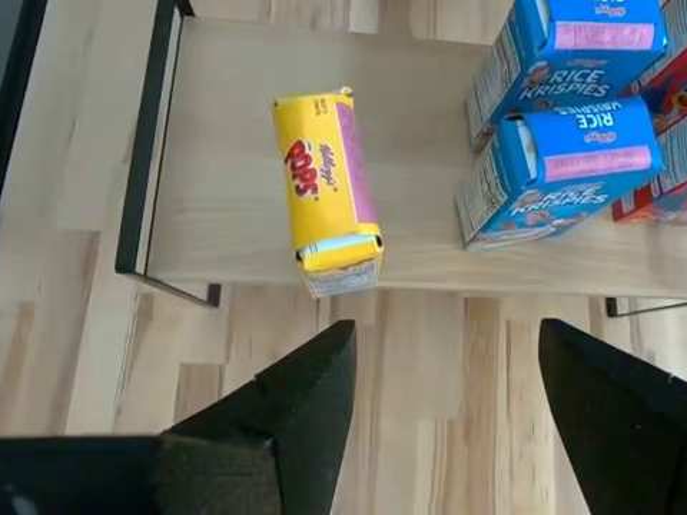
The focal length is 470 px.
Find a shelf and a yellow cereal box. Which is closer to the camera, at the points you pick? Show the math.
Shelf: pixel (229, 143), depth ≈ 32.3 cm
Yellow cereal box: pixel (327, 186), depth ≈ 18.9 cm
Depths: 18.9 < 32.3
Answer: yellow cereal box
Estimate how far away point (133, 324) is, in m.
0.425
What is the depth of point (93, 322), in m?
0.421
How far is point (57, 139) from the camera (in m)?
0.454
